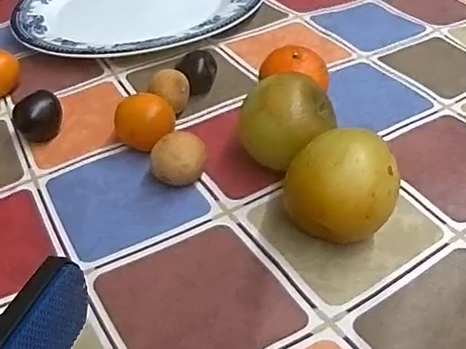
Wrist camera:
Q1. The plate at (125, 6) stays put; if you carried the larger yellow-green fruit at (342, 185) there, would you move it right or left across the image? Format: JSON
A1. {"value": "left"}

Q2. If the larger yellow-green fruit at (342, 185) were pushed to the plate at (125, 6), would it move closer to the viewer or farther from the viewer? Format: JSON
A2. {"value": "farther"}

Q3. For the larger yellow-green fruit at (342, 185) to reach the plate at (125, 6), which vertical direction in the image does it need to move? Format: JSON
A3. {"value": "up"}

Q4. Based on the photo, is the larger yellow-green fruit at (342, 185) narrow enough to grip with fingers that open to 90 mm? Format: JSON
A4. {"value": true}

